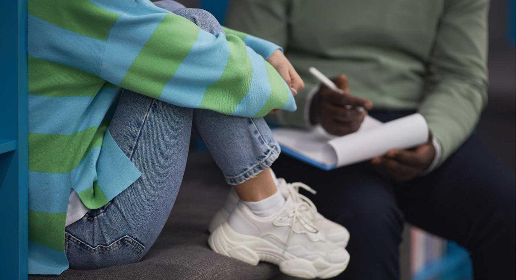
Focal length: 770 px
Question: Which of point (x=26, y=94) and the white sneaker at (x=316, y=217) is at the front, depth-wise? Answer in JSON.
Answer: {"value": "point (x=26, y=94)"}

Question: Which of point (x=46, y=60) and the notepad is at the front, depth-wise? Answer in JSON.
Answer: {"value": "point (x=46, y=60)"}

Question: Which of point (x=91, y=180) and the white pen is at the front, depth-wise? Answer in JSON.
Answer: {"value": "point (x=91, y=180)"}

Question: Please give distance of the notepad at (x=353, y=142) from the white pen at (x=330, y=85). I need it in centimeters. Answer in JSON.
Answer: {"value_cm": 17}

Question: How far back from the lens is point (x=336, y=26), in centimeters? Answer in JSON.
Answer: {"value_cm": 187}

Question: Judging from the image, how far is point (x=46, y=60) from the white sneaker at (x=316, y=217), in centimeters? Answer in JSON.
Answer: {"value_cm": 58}

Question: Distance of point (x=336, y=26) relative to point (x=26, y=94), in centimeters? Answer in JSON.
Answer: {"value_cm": 88}

